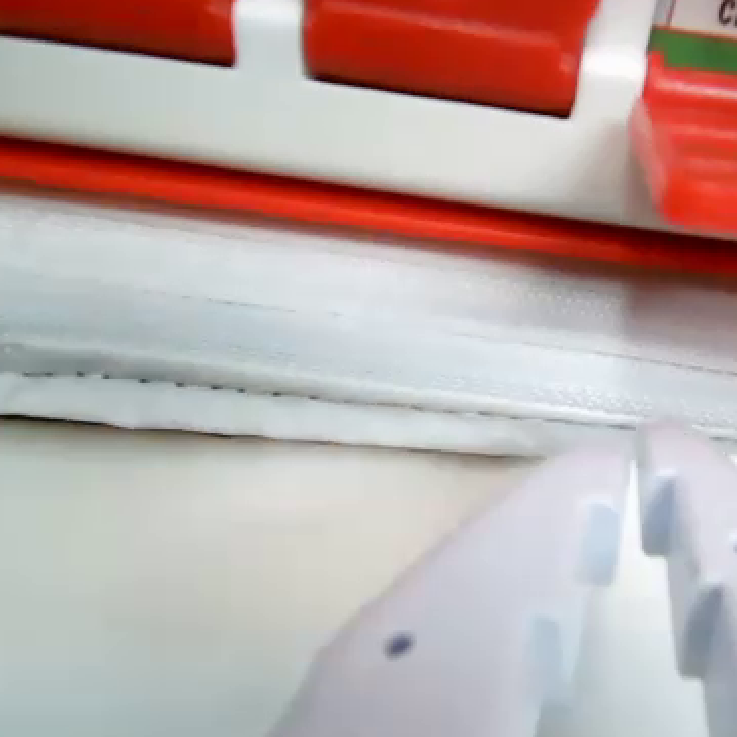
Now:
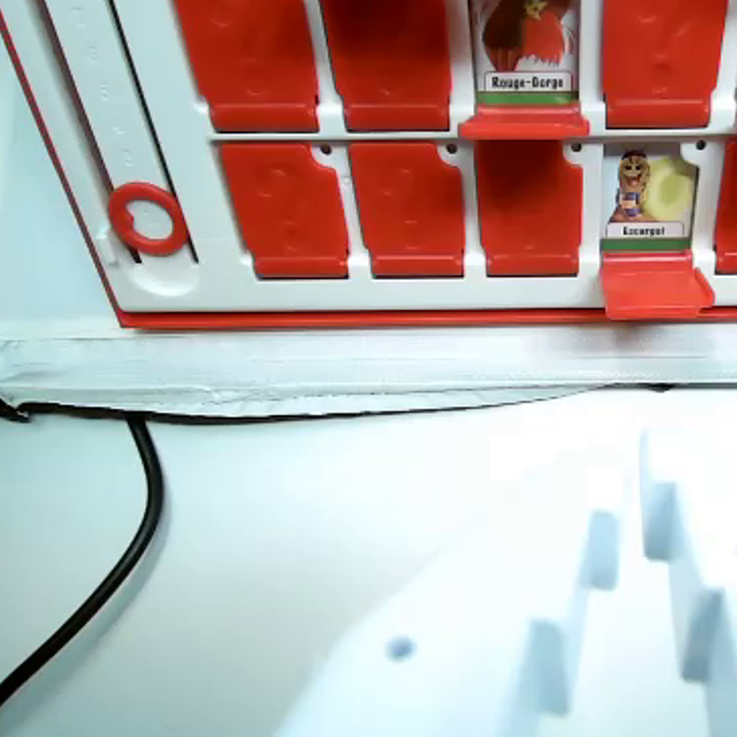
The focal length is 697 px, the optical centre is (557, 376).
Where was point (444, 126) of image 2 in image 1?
out of view
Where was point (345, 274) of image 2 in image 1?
[216, 47]
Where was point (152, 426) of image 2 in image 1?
out of view
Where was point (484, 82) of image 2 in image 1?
out of view
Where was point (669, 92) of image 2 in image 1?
out of view
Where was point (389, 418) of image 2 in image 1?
[316, 453]
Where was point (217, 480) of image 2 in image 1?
out of view
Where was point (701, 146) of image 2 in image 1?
out of view
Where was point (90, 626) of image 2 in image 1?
out of view
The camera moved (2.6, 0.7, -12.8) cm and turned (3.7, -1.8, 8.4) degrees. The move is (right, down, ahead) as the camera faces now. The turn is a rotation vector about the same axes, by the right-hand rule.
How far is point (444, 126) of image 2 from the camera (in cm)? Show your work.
Same point in image 1: out of view, so can't triangulate
Estimated depth ≈ 17.4 cm
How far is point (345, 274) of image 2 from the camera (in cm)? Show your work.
Same point in image 1: (216, 47)
Lens distortion: small
Without the rotation = (216, 47) rotated by (-3.7, 1.8, -8.4) degrees = (212, 154)
Shift in x = 212 - 345 = -133 px
Pixels from centre = 212 - 557 = -345 px
Depth = (focal length × move right - pixels from centre × move ahead) / shift = (697 × 2.6 - (-345) × (-12.8)) / (-133) = (1812.2 - 4416) / (-133) = -2603.8 / (-133) = 19.6 cm
